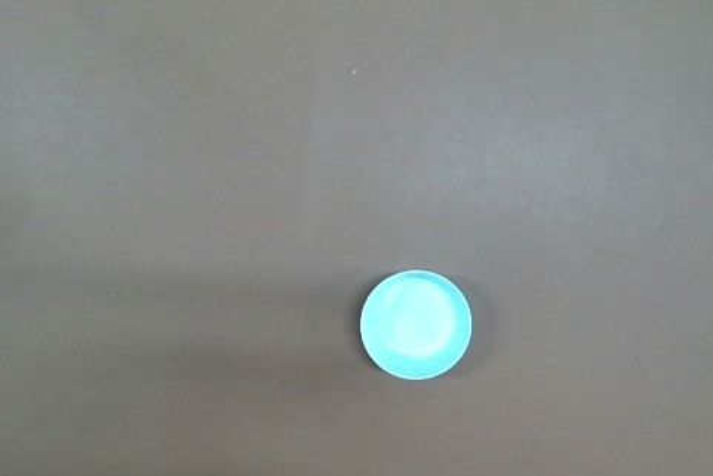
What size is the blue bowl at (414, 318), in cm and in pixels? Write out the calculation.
True size: about 12.1 cm
Opposite edges: (360, 324), (470, 324)
Apparent size = 470 - 360 = 110 px
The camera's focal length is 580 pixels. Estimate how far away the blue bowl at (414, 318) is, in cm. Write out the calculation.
Depth = focal length * true size / apparent size = 580 * 12.1 / 110 = 63.8 cm
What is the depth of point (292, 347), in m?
0.668
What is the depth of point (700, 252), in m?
0.647
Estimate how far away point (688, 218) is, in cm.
64.2
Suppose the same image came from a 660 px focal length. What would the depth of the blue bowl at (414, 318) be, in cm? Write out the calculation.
Depth = focal length * true size / apparent size = 660 * 12.1 / 110 = 72.6 cm
